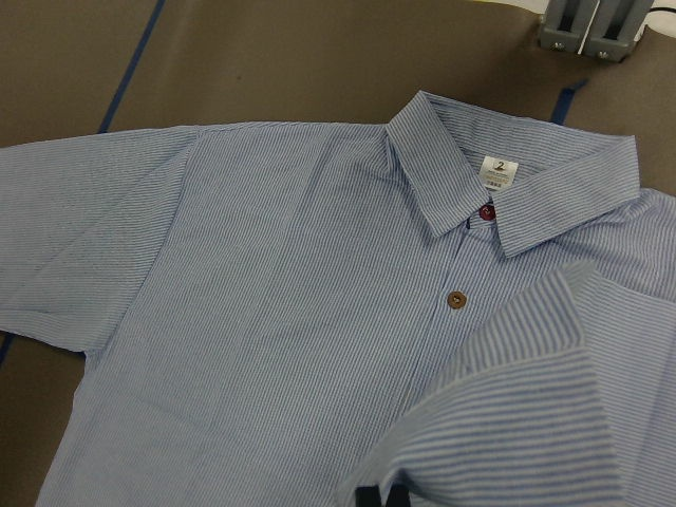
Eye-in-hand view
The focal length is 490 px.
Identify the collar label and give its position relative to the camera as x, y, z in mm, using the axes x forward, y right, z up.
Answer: (378, 124, 62)
